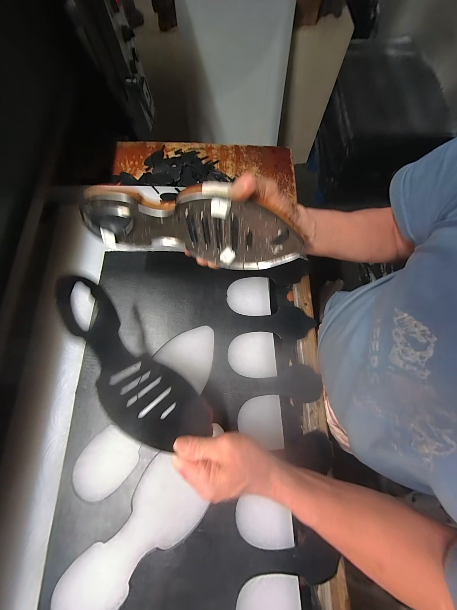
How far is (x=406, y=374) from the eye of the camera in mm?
206

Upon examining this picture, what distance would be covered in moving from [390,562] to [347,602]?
16.2cm

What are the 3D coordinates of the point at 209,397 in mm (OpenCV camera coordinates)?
(-31, 148, 343)

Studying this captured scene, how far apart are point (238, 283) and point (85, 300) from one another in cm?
24.6

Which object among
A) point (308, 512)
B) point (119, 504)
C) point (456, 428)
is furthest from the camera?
point (119, 504)

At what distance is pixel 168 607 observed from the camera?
10.63 inches

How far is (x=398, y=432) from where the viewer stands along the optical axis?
0.227m

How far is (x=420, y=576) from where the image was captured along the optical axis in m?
0.218

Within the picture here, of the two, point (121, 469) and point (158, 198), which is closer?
point (121, 469)

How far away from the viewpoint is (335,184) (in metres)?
1.296

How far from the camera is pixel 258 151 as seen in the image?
0.559 m

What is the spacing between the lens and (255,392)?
351 millimetres

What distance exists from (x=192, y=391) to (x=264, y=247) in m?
0.228

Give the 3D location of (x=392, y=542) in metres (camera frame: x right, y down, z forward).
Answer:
(0.176, 0.255, 0.231)

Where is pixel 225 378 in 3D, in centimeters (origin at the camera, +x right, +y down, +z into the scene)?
(-0.6, 12.1, 35.5)

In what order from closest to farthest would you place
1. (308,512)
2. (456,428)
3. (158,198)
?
1. (456,428)
2. (308,512)
3. (158,198)

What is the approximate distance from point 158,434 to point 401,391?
0.880ft

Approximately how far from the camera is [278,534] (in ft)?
0.984

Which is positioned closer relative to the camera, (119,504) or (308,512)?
(308,512)

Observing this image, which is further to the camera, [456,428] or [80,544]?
[80,544]

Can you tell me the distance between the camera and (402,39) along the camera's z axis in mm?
1308

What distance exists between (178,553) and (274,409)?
222 mm

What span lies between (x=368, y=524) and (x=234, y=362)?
0.241 meters
